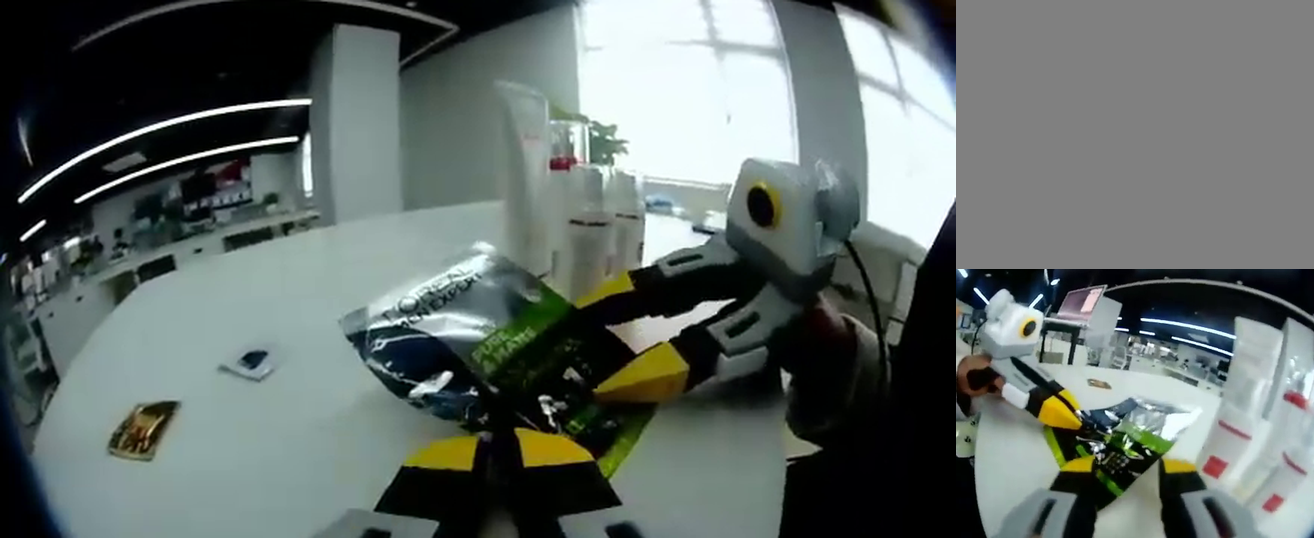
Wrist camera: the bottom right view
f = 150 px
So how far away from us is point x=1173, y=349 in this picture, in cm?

508.0

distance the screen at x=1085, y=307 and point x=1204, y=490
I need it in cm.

81.4

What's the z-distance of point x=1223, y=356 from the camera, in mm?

4329

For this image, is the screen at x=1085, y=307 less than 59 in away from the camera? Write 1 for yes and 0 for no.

1

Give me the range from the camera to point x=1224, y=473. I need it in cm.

7.8

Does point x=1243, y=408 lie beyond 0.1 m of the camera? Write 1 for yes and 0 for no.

0

